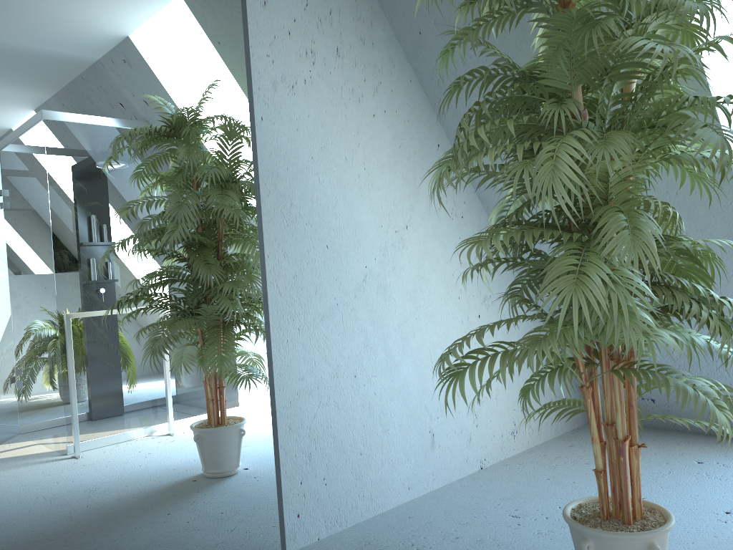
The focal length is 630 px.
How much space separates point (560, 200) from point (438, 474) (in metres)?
1.84

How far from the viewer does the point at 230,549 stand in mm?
2100

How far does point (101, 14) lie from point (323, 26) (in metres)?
0.88

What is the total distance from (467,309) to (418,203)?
577 mm

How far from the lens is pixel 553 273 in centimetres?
136

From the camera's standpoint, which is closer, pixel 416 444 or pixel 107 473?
pixel 107 473

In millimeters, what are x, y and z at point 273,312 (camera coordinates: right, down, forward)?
(-330, 133, 2245)

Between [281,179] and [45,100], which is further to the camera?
[281,179]

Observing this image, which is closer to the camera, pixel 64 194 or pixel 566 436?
pixel 64 194

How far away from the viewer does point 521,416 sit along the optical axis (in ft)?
10.7

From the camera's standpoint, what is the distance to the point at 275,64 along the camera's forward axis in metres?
2.31

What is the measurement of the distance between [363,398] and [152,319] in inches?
36.5

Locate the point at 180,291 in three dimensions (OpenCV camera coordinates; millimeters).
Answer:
(-595, 54, 2025)

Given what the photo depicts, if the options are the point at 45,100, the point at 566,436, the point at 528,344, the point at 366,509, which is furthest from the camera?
the point at 566,436

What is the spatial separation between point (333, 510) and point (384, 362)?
605mm

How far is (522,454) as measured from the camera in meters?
3.21

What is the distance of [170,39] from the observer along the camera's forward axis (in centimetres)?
205

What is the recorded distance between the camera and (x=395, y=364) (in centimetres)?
265

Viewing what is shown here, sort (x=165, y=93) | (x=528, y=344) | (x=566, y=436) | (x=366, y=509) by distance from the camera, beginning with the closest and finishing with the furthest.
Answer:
(x=528, y=344)
(x=165, y=93)
(x=366, y=509)
(x=566, y=436)

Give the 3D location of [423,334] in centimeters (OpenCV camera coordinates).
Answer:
(25, 26, 278)

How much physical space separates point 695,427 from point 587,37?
257cm

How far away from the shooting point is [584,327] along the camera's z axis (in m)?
1.52

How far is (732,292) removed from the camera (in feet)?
8.74
